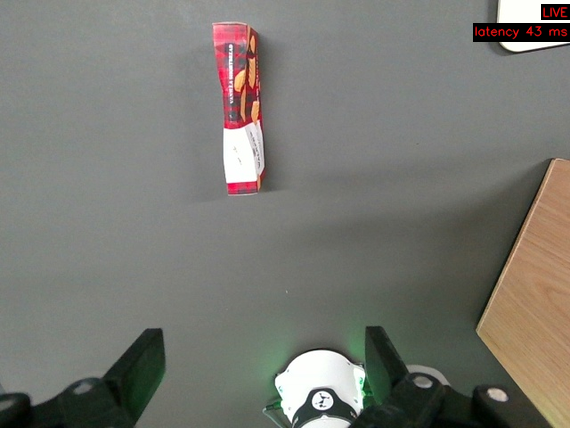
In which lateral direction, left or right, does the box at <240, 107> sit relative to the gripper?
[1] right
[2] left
2
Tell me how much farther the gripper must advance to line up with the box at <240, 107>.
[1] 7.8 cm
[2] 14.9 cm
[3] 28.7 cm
3
